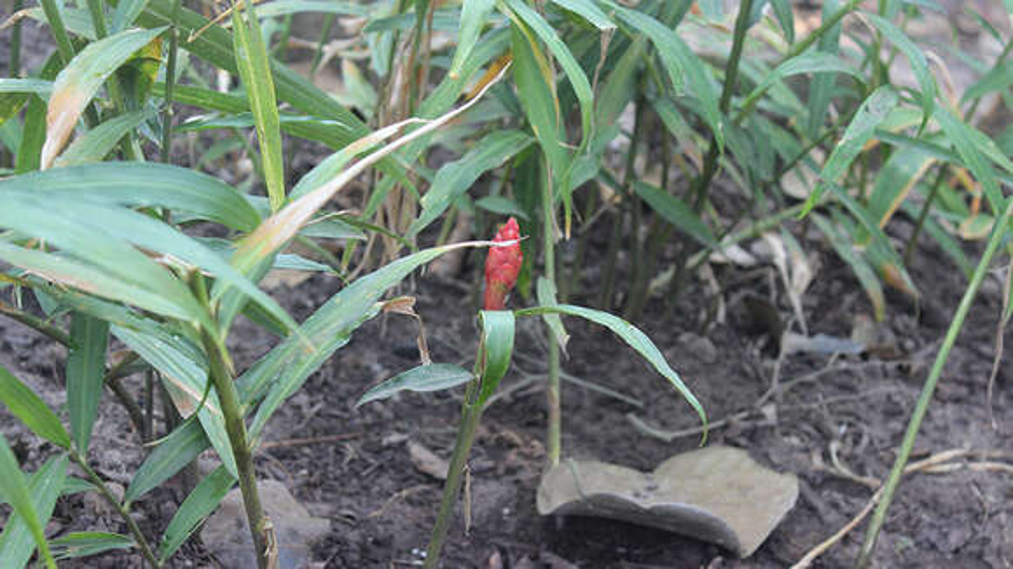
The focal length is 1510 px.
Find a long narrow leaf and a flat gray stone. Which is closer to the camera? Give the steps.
Long narrow leaf: at (631, 341), depth ≈ 81.3 cm
Flat gray stone: at (678, 496), depth ≈ 110.7 cm
Comparison: 81.3 < 110.7
Answer: long narrow leaf
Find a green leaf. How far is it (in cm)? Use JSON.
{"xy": [323, 335], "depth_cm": 79.9}
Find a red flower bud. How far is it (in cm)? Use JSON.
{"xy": [502, 266], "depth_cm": 86.4}
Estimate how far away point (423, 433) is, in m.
1.233
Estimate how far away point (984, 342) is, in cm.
147.9
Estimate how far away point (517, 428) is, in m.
1.267
